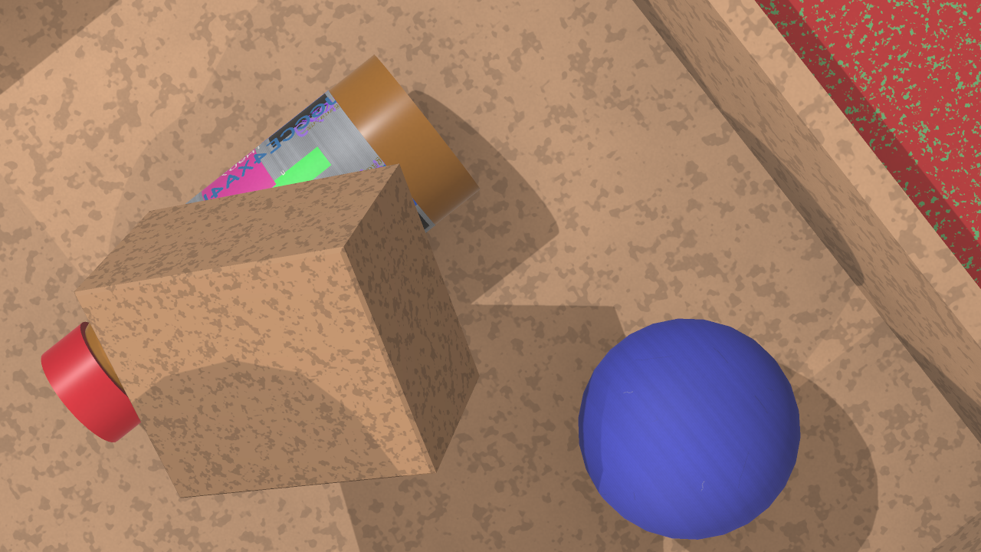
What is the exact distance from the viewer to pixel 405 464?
1.004 feet

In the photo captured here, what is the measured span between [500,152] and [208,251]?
113 mm

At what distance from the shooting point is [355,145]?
1.134 ft

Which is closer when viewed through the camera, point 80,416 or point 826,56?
point 80,416

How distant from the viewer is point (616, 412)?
1.131 ft

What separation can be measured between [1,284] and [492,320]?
5.40 inches

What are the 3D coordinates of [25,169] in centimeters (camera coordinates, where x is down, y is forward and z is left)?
(-3.0, 39.0, 12.9)

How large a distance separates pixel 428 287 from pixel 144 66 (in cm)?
12.5

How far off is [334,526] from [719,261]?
0.428ft

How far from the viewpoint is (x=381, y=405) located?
0.981ft

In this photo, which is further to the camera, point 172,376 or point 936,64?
point 936,64

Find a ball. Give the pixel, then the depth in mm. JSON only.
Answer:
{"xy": [689, 428], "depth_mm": 336}

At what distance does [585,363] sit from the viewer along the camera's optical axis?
1.284 feet

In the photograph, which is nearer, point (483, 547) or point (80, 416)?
point (80, 416)

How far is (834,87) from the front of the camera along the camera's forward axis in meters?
0.393

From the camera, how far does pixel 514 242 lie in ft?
1.281

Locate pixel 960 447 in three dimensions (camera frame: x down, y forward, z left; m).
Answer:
(0.048, 0.392, -0.131)

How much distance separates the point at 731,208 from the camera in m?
0.390
